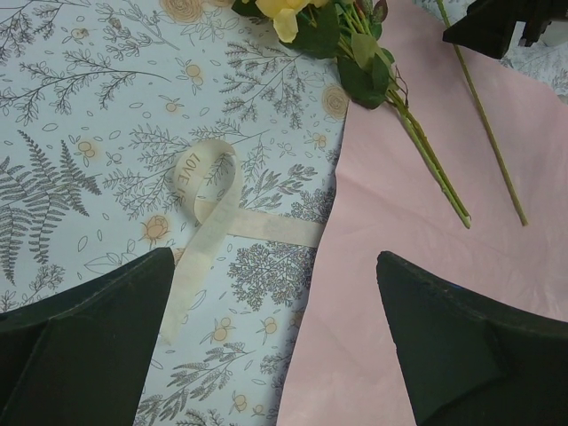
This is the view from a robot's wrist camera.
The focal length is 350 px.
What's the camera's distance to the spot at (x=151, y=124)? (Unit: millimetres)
295 mm.
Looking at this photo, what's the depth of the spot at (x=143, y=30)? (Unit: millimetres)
302 mm.
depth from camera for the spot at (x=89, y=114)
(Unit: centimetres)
27.6 cm.
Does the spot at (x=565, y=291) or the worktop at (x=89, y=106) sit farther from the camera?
The spot at (x=565, y=291).
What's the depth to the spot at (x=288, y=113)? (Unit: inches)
13.9 in.
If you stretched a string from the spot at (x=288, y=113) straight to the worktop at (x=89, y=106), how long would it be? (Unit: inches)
7.1 in.
